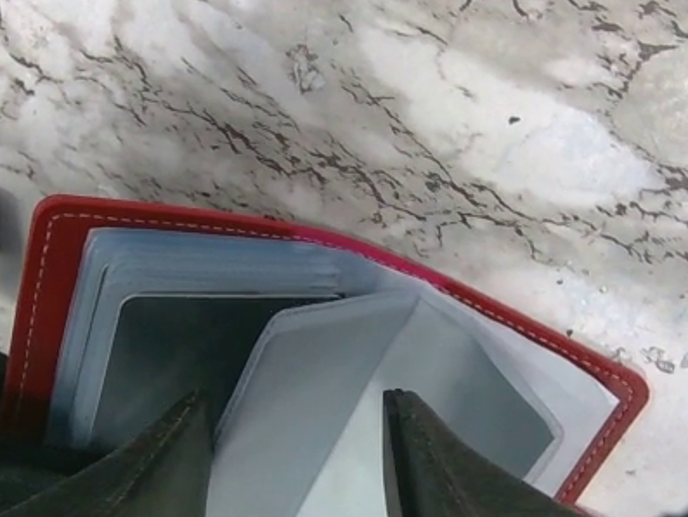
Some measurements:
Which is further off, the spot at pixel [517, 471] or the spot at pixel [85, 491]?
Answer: spot at pixel [517, 471]
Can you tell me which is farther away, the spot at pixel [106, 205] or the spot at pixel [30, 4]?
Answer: spot at pixel [30, 4]
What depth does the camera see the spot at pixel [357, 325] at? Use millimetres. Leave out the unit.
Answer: 167
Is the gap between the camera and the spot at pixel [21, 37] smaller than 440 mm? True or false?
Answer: True.
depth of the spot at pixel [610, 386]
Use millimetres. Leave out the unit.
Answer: 173
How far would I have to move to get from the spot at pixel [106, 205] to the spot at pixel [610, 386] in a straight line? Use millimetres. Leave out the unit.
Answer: 129
